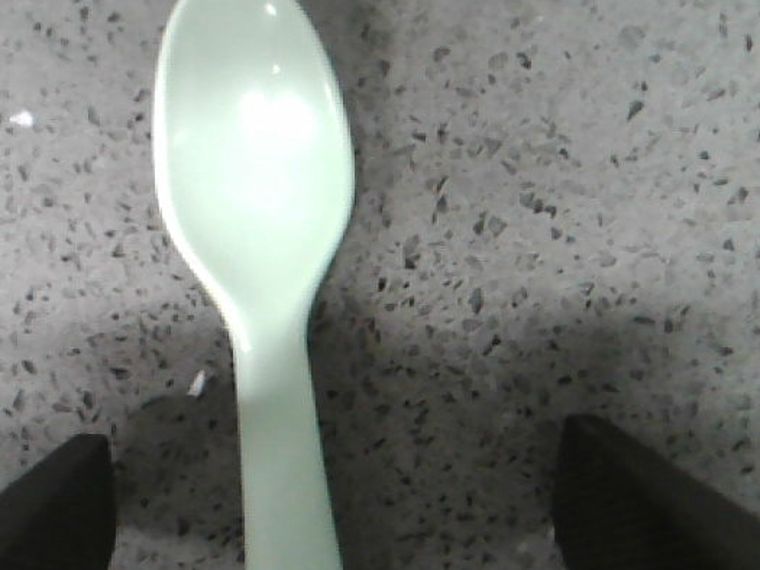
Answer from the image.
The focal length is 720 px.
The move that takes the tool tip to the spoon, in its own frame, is 0.01 m to the left, 0.05 m up and 0.02 m forward.
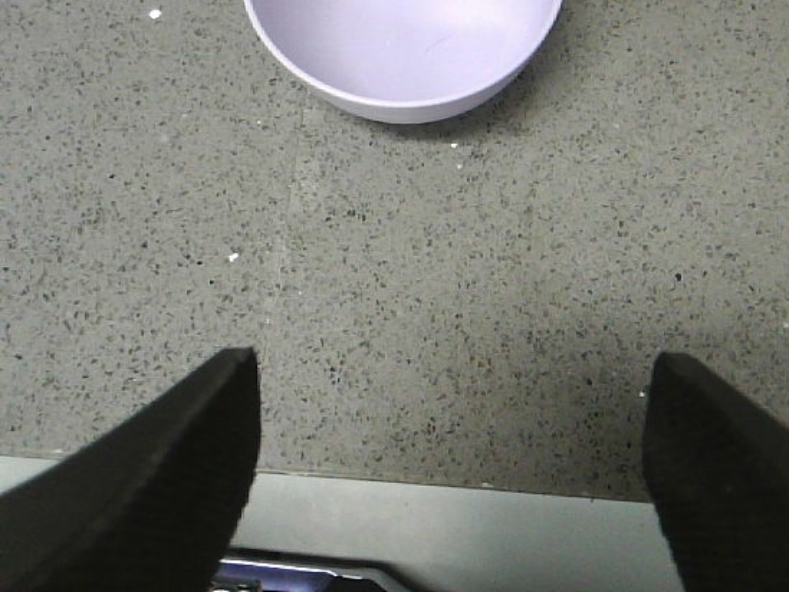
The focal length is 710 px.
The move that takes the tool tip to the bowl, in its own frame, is 0.02 m to the left, 0.04 m up and 0.26 m forward.
